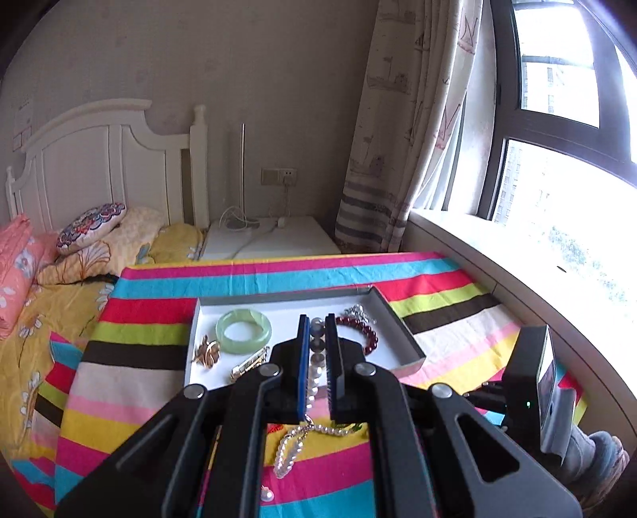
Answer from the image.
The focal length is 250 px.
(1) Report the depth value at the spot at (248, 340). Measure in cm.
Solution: That's 29.0 centimeters.
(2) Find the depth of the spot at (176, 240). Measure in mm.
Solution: Estimated at 883 millimeters.
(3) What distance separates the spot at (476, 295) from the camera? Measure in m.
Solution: Estimated at 0.465 meters.
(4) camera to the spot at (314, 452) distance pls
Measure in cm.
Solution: 19.1 centimeters from the camera.
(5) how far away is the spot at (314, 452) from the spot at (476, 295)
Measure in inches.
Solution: 18.3 inches or so.
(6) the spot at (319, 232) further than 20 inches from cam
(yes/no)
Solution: yes
